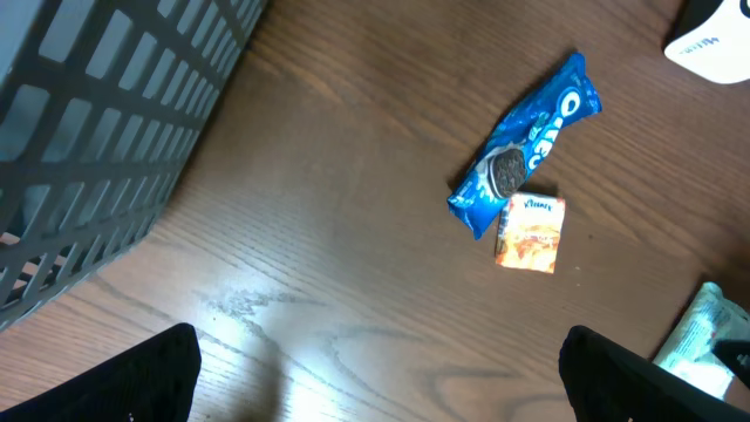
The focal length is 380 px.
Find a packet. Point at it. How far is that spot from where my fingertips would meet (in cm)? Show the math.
Where the fingertips would meet: pixel (373, 346), depth ≈ 9.5 cm
Packet: pixel (564, 101), depth ≈ 33.8 cm
Ahead = object depth − fingertip depth = 33.8 − 9.5 = 24.3 cm
Right of the fingertips ≈ 16.8 cm
Down from the fingertips ≈ -13.3 cm
Total distance = √(ahead² + right² + down²) = √(24.3² + 16.8² + (-13.3)²) = 32.4 cm
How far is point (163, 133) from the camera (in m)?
0.249
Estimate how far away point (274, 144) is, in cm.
35.3
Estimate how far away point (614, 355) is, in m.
0.076
